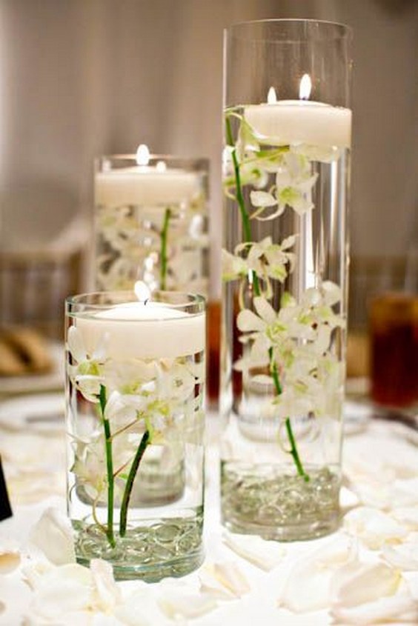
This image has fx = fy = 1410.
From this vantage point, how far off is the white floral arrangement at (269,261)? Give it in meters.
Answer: 0.961 meters
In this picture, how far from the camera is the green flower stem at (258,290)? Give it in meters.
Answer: 0.969 meters
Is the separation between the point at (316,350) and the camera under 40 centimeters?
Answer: No
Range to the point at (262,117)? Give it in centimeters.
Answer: 94.3 centimeters
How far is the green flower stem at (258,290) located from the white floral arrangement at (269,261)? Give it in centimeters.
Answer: 2.2 centimeters
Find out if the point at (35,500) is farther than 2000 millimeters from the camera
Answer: No
